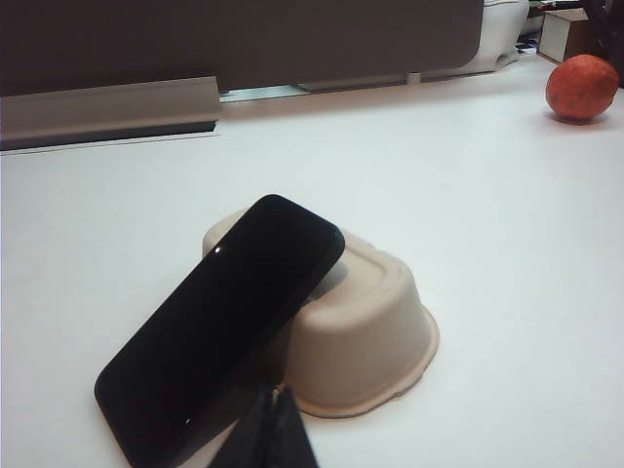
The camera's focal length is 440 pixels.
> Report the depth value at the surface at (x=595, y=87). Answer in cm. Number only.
50.9
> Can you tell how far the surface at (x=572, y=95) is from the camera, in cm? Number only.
52.0
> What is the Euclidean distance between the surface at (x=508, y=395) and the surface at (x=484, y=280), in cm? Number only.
9.8
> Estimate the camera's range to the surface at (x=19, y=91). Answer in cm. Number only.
71.3
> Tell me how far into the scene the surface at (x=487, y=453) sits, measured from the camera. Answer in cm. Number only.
21.6
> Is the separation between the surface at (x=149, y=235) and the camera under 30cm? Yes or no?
no
